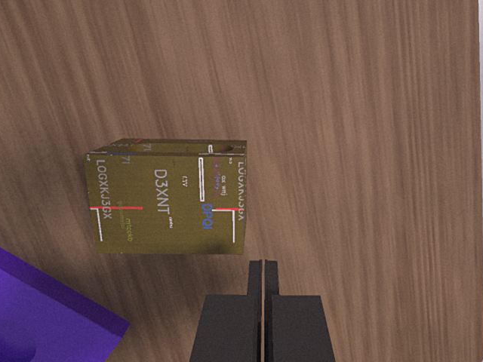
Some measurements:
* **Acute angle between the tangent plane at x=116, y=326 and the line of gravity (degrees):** 0
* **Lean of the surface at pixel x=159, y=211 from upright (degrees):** 90
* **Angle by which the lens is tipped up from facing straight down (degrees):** 17
